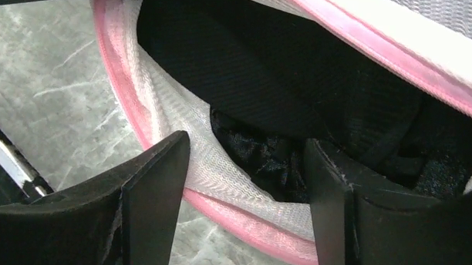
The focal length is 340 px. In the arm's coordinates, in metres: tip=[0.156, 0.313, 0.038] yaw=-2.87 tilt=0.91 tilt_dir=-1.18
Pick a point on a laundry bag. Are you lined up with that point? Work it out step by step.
Laundry bag: pixel (370, 33)
Where the gripper would land, going straight down: (246, 139)
Error right in the picture ≈ 0.046 m
Error up in the picture ≈ 0.036 m
Picture right, in the arm's axes = (cos(yaw), sin(yaw)) = (cos(-2.87), sin(-2.87)) = (-0.963, -0.268)
Picture up, in the arm's axes = (-sin(yaw), cos(yaw)) = (0.268, -0.963)
Move = error right * picture right + error up * picture up = 0.046 * (-0.963, -0.268) + 0.036 * (0.268, -0.963) = (-0.035, -0.047) m
New position = tip + move = (0.156, 0.313) + (-0.035, -0.047) = (0.121, 0.266) m
Distance to move = sqrt((-0.035)^2 + (-0.047)^2) = 0.059 m
Lined up (within 0.02 m)? 0.059 >= 0.02, so no
